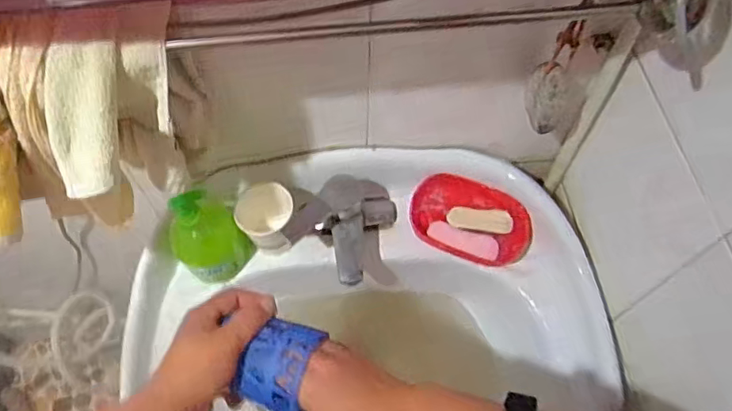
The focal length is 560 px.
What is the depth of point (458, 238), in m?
0.722
